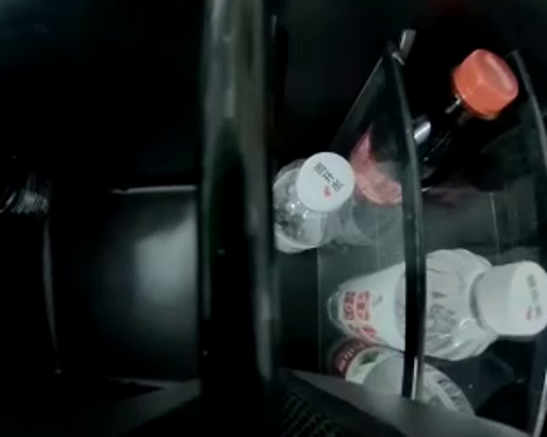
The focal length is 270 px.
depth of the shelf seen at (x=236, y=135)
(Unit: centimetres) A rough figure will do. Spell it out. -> seven centimetres
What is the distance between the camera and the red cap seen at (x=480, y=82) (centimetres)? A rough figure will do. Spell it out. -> nine centimetres
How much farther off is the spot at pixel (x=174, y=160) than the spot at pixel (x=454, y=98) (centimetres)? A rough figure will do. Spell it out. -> eighteen centimetres
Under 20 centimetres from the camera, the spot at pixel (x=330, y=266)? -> nope
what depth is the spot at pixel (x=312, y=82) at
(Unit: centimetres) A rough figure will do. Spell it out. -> sixteen centimetres
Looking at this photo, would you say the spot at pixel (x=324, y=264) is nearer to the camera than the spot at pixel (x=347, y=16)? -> nope
